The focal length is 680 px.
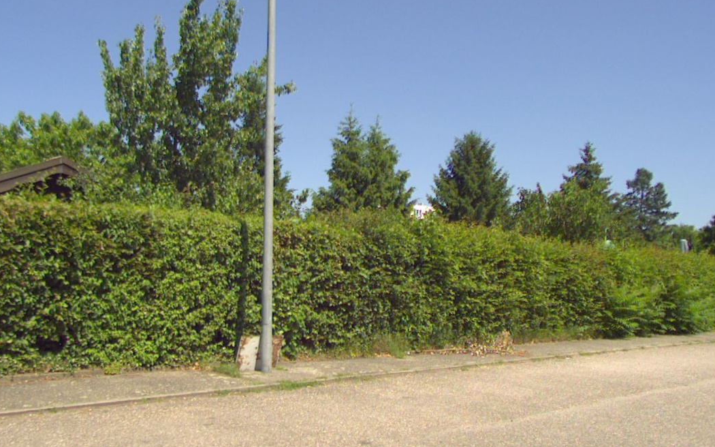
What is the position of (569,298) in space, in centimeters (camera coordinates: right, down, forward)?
(522, 183, 1764)

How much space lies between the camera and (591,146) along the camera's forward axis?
184 ft

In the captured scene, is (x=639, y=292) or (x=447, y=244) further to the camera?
(x=639, y=292)

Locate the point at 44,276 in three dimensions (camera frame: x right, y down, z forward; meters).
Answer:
(-3.94, 0.62, 8.07)

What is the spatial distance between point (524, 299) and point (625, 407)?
23.6 ft

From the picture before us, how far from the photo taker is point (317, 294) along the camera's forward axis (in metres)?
11.0

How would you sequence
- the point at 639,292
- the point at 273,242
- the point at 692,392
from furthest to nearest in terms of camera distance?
1. the point at 639,292
2. the point at 692,392
3. the point at 273,242

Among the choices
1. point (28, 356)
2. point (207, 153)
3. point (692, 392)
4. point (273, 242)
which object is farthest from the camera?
point (207, 153)

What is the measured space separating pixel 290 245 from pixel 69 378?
442cm

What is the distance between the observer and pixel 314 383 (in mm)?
8671

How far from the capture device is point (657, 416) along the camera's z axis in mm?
8078

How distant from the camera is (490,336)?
48.1ft

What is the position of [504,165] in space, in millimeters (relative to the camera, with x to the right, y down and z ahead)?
(11154, -4196, 54839)

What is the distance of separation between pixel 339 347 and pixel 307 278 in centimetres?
139

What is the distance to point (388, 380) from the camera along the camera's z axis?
9.37 m

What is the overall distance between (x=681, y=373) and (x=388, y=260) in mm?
5240

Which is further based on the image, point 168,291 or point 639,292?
point 639,292

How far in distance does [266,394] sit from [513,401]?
3011 mm

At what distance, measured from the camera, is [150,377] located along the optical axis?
8.05 meters

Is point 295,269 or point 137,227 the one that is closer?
point 137,227

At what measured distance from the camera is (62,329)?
8.03m

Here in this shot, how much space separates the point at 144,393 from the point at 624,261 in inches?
603

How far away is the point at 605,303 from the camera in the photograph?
18598 mm
